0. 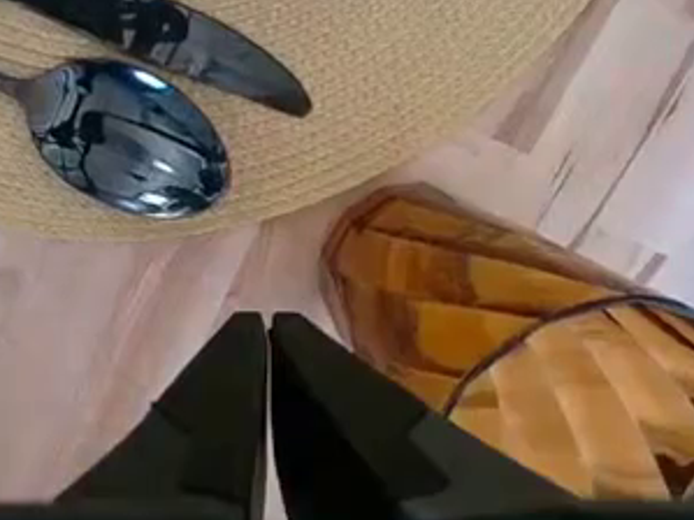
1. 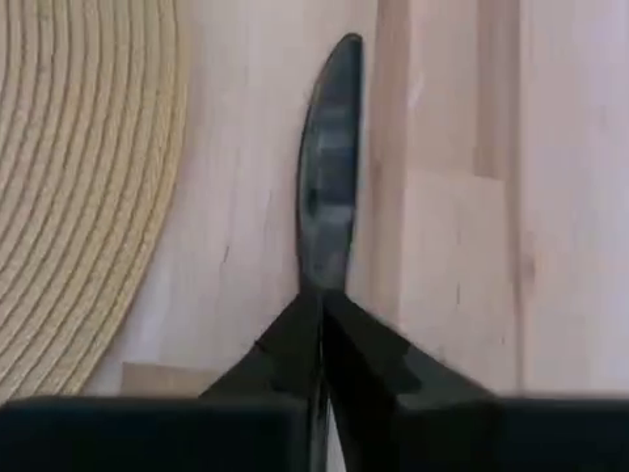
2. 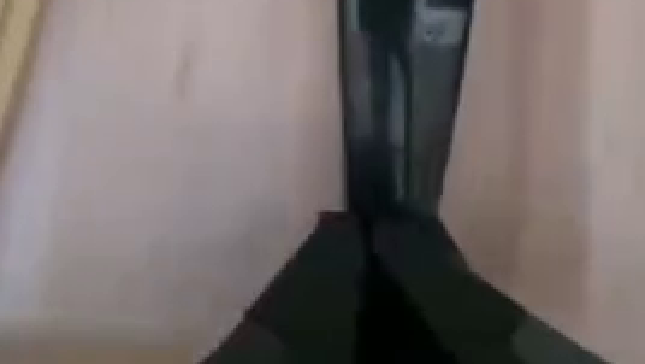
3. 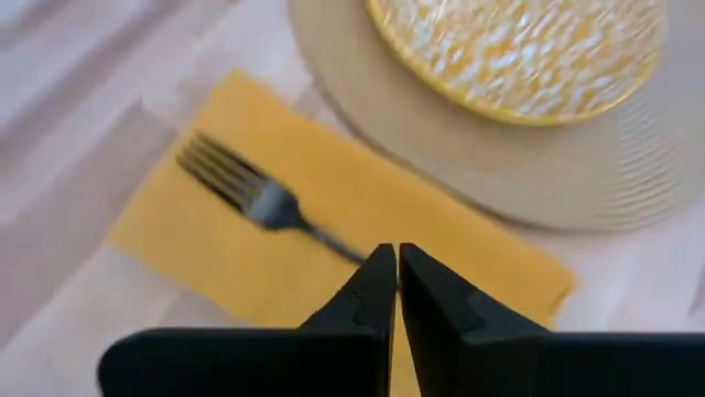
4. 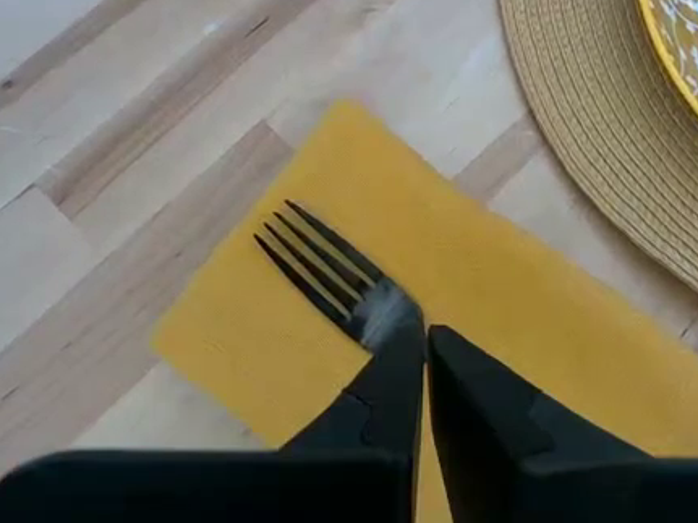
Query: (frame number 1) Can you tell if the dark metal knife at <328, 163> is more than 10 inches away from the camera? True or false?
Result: false
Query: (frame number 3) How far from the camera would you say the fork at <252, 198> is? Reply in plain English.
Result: Relative to the camera, the fork at <252, 198> sits at a depth of 7.8 inches.
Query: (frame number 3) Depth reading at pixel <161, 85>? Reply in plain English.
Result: The distance between the lens and pixel <161, 85> is 8.2 inches.
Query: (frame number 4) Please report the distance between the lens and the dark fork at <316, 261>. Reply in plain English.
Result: The camera sees the dark fork at <316, 261> at a depth of 7.5 inches.
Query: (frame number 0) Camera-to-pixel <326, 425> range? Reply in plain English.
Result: The z-distance from the camera to pixel <326, 425> is 3.0 inches.
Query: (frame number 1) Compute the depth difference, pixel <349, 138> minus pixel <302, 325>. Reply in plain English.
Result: Seen from the camera, pixel <349, 138> lies further off than pixel <302, 325> by about 2.2 inches.
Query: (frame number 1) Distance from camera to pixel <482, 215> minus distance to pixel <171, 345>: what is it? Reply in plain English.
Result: Relative to pixel <171, 345>, pixel <482, 215> is further back by 1.0 inches.
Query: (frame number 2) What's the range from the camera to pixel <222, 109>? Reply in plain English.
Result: The picture puts pixel <222, 109> at a depth of 4.0 inches.
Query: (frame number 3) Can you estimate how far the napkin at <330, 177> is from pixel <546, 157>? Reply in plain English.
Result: Between pixel <546, 157> and the napkin at <330, 177>, the distance is 6.0 inches.
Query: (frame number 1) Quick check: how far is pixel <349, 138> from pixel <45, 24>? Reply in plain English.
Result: A straight line from pixel <349, 138> to pixel <45, 24> would be 4.2 inches long.
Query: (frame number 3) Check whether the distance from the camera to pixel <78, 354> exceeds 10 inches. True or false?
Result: false
